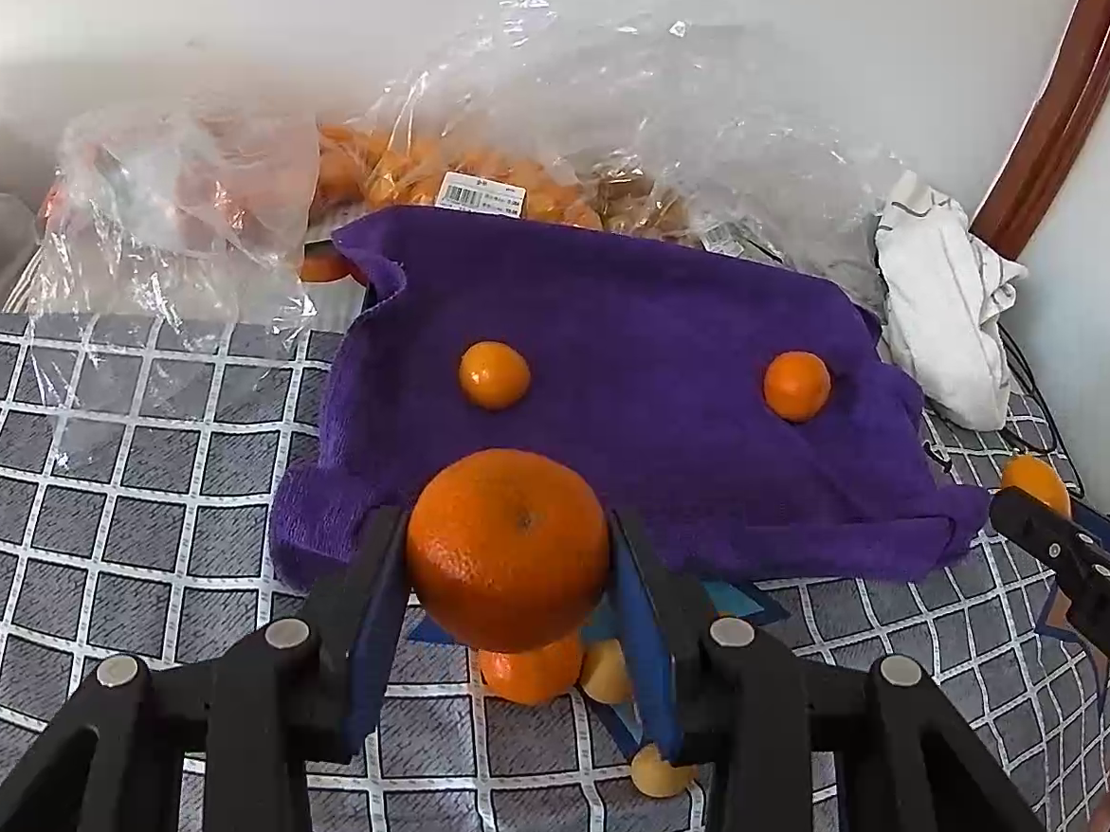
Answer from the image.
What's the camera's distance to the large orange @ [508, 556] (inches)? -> 3.9 in
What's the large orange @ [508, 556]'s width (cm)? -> 3.8 cm
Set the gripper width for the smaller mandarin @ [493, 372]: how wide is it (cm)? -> 3.4 cm
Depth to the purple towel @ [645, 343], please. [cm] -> 34.6 cm
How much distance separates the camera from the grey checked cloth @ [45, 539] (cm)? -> 19.7 cm
